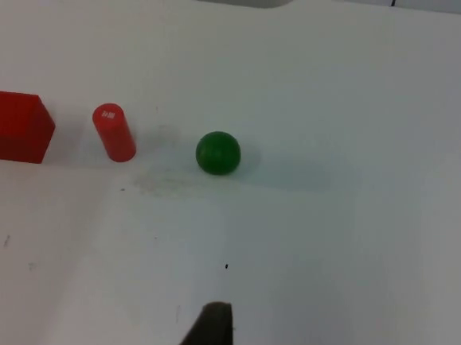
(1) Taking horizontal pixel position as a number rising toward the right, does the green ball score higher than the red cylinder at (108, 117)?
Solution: yes
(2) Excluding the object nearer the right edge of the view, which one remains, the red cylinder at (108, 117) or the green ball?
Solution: the red cylinder
